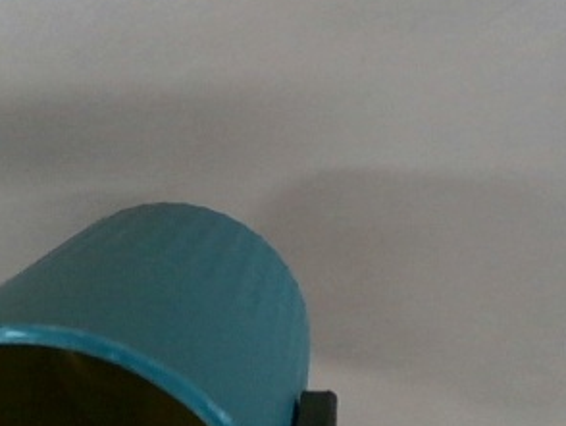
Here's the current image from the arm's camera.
Next, the distance between the point at x=110, y=16 and the cup at x=154, y=322. If something is missing from the image, reply "None". Answer: 171 millimeters
